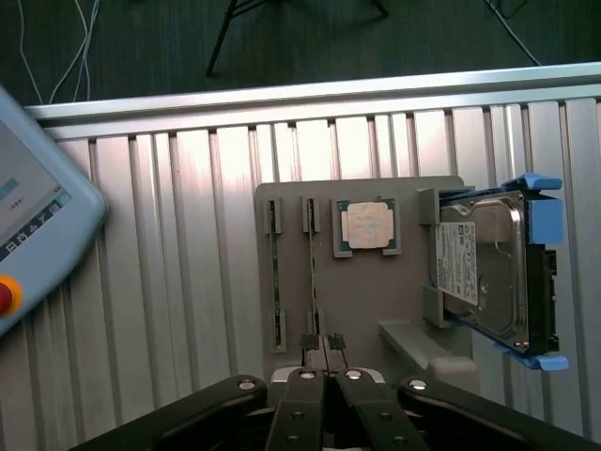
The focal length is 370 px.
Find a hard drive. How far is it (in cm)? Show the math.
Position in the image: (495, 268)
Endpoints: (496, 340), (499, 190)
Size in pixels = √((499 - 496)² + (340 - 190)²) = 150 px
Actual size ≈ 10.2 cm
Depth = focal length · actual size / size in pixels = 370 · 10.2 / 150 = 25.2 cm
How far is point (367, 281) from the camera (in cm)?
36.4
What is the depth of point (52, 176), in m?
0.332
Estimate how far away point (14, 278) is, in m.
0.328
